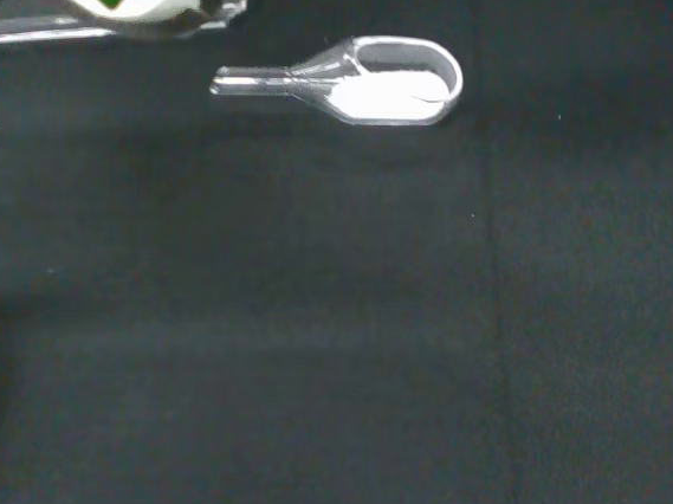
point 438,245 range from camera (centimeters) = 27.8
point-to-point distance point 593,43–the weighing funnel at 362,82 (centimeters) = 10.3
